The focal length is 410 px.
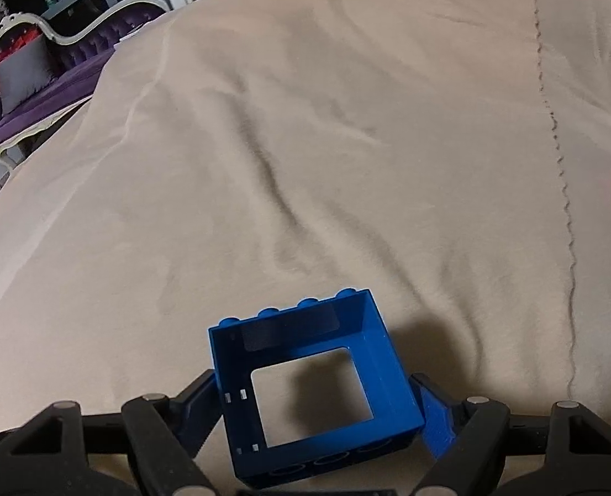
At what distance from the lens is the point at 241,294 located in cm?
23.7

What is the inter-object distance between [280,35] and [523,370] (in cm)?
46.3

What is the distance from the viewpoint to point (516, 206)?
0.237 m

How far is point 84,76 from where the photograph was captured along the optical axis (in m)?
1.477

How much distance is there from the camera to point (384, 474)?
0.146 metres

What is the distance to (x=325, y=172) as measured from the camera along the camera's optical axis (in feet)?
0.966

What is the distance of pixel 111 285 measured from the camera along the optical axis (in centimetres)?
28.1

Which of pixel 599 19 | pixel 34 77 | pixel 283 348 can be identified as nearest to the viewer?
pixel 283 348

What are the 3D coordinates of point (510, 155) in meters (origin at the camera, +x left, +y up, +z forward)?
(-0.149, 0.070, 0.272)

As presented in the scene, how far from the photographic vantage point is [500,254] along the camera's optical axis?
0.704ft

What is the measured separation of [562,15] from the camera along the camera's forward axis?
348mm

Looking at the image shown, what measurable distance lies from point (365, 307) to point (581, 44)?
427mm

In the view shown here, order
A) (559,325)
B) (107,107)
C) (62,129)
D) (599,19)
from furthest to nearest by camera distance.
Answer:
1. (62,129)
2. (107,107)
3. (599,19)
4. (559,325)

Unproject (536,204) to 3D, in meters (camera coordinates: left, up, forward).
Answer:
(-0.147, 0.030, 0.235)

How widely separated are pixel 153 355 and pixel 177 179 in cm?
17.5

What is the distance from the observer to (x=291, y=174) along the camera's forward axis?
0.983ft

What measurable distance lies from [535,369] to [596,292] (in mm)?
64

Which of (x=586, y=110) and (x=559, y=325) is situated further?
(x=586, y=110)

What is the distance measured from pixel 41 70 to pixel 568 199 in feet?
8.173

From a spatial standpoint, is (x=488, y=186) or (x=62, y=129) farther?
(x=62, y=129)

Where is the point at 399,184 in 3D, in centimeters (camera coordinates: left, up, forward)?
(-6.3, 4.3, 26.9)

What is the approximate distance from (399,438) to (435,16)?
1.512 feet

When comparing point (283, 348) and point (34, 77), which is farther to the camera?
point (34, 77)
